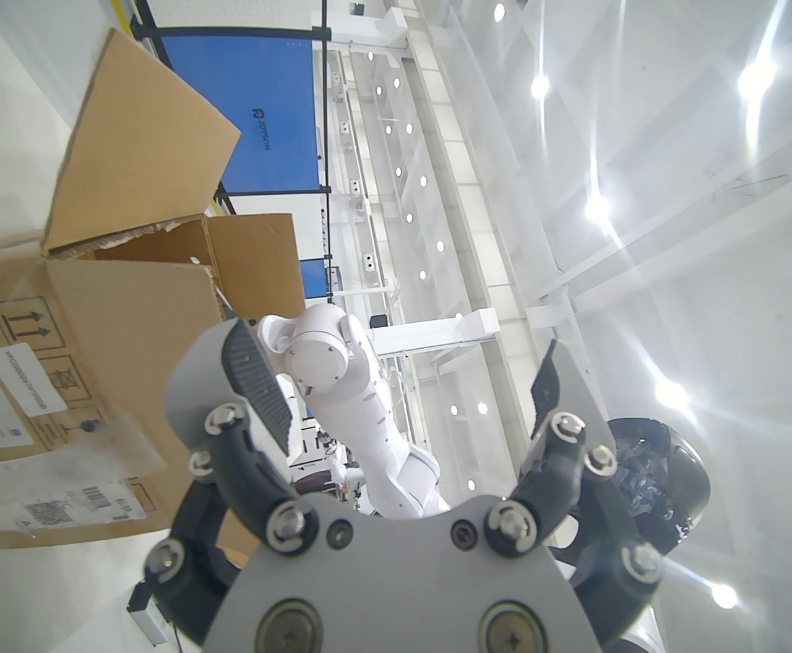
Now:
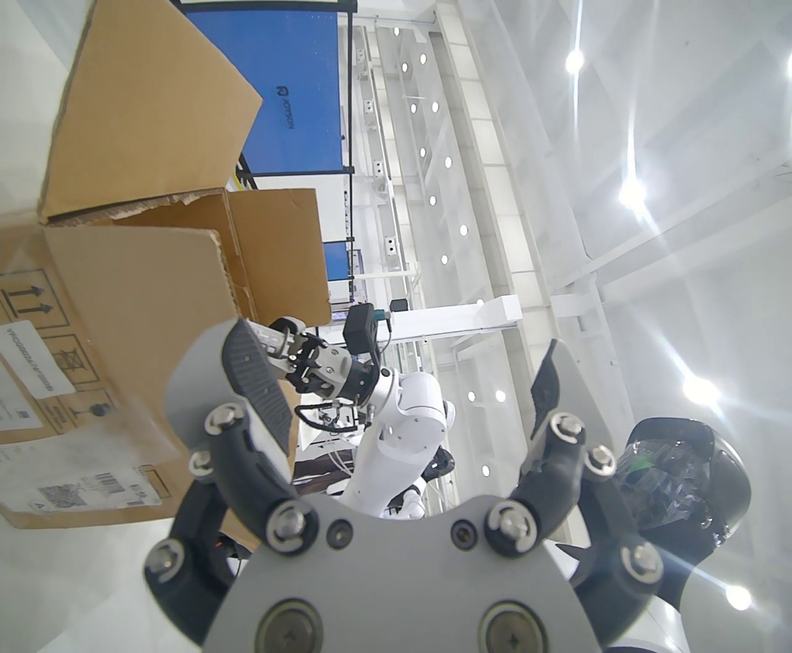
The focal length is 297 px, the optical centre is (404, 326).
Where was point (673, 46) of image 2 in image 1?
[632, 68]
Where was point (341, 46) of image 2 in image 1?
[316, 70]
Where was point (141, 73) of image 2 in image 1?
[133, 123]
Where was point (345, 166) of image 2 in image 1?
[322, 185]
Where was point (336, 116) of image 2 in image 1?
[312, 137]
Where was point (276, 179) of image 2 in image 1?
[253, 198]
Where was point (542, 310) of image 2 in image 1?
[518, 322]
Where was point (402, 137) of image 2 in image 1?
[378, 157]
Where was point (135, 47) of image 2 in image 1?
[128, 102]
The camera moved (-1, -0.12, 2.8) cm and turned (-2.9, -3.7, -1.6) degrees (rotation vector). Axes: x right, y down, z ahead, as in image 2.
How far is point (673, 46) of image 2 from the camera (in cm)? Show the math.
Same point in image 1: (632, 68)
Lens distortion: too large to triangulate
Estimated depth ~ 300.6 cm
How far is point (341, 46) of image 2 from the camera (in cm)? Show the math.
Same point in image 1: (316, 70)
Lens distortion: too large to triangulate
Estimated depth ~ 195.9 cm
